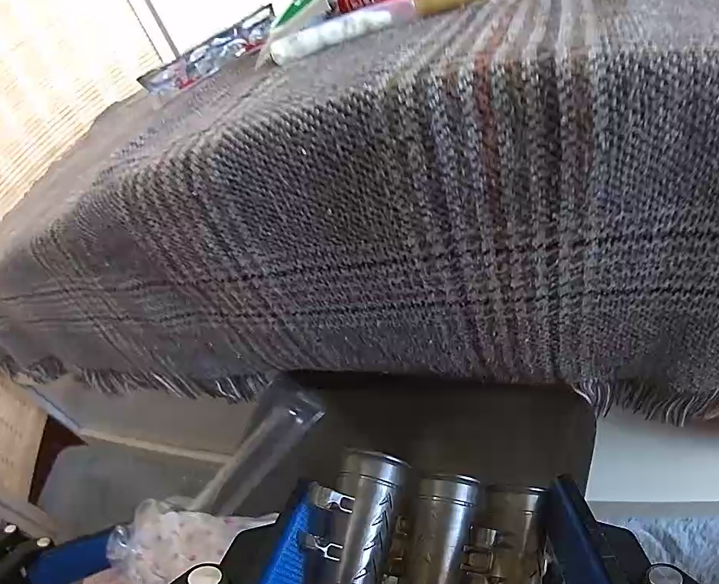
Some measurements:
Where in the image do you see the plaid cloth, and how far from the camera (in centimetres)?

(507,191), 12.7 cm

